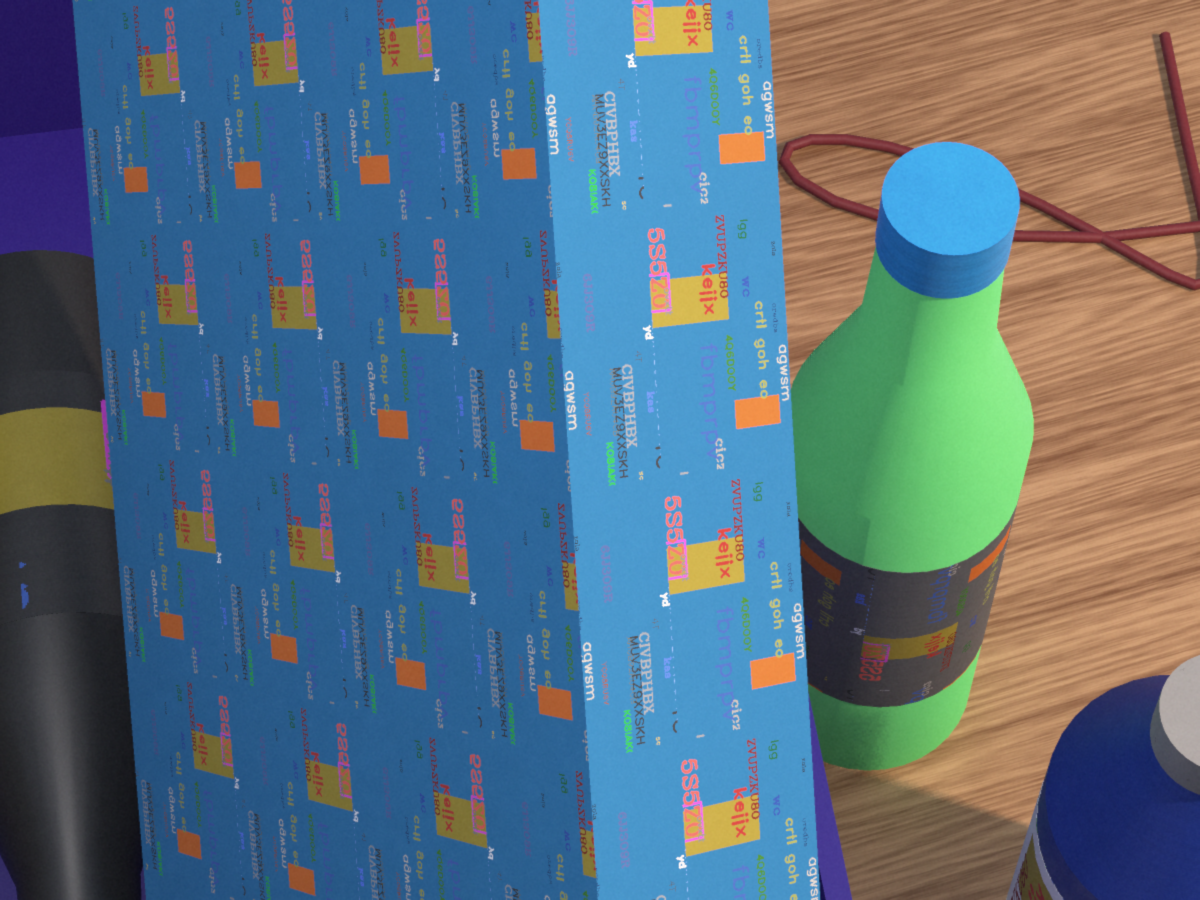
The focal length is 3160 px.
camera to pixel x=165, y=530 distance pls
Roughly is fine. Spell it out.
thirty inches
camera to the bottle @ x=910, y=464 distance pls
Roughly is fine. Spell it out.
twenty-nine inches
Give me the range from the camera to pixel x=211, y=87. Roughly is fine. Spell it out.
twenty-eight inches
which of pixel x=3, y=741 and pixel x=301, y=165 does the camera see from farther away
pixel x=3, y=741
